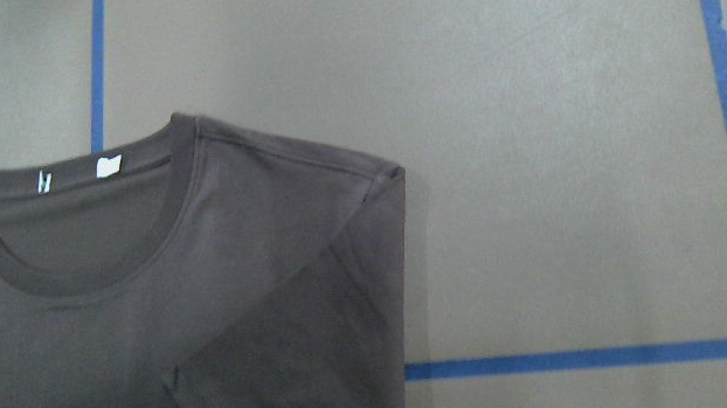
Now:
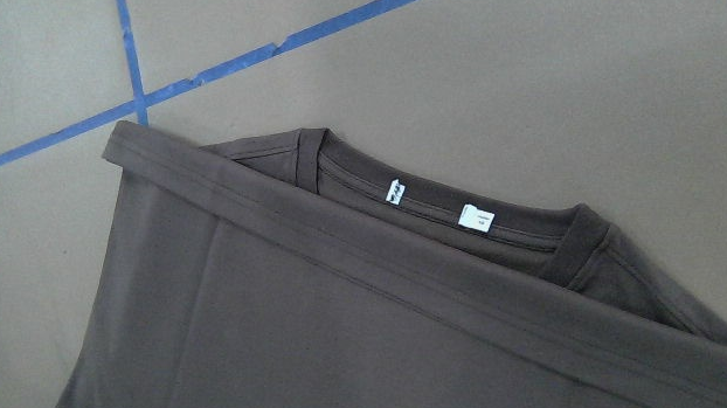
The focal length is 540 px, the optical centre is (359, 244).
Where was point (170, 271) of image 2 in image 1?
out of view
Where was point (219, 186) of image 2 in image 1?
out of view
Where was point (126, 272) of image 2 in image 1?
out of view
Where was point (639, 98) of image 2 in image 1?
out of view
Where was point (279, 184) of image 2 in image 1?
out of view
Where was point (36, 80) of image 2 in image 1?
out of view
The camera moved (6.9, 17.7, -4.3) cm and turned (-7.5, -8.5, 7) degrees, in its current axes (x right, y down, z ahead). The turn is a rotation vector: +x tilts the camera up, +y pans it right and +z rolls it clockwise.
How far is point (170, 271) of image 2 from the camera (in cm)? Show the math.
Match in image 1: out of view, so can't triangulate
Estimated depth ≈ 41.4 cm
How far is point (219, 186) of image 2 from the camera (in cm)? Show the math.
Match in image 1: out of view, so can't triangulate
Estimated depth ≈ 39.4 cm
